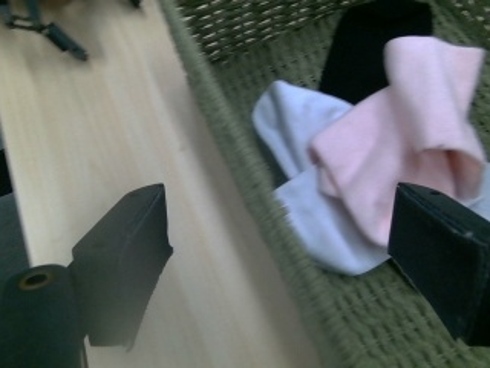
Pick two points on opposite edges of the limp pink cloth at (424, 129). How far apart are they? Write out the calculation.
Actual size ≈ 13.2 cm
Edges: (355, 219), (484, 54)
Apparent size = √((484 - 355)² + (219 - 54)²) = 209 px
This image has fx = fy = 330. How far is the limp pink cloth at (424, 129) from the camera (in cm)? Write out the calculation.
Distance from the camera = focal length · actual size / apparent size = 330 · 13.2 / 209 = 20.8 cm
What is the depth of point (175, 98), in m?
0.306
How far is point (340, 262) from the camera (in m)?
0.226
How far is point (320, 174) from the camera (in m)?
0.233
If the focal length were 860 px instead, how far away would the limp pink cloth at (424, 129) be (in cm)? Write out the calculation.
Distance from the camera = focal length · actual size / apparent size = 860 · 13.2 / 209 = 54.3 cm
